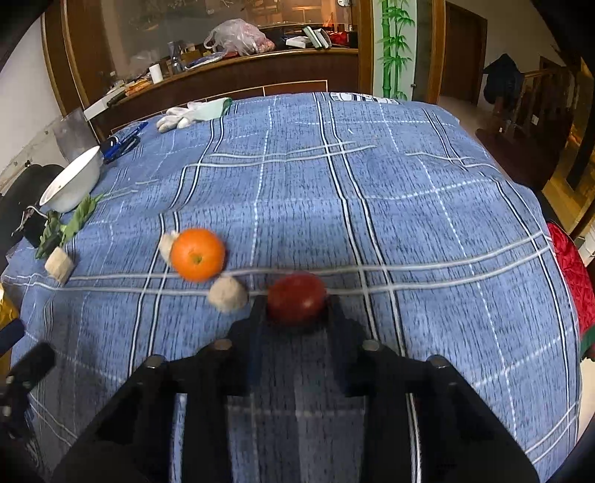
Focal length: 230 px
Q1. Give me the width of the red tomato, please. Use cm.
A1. 2.9 centimetres

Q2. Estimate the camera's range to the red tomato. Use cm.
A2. 10.7 centimetres

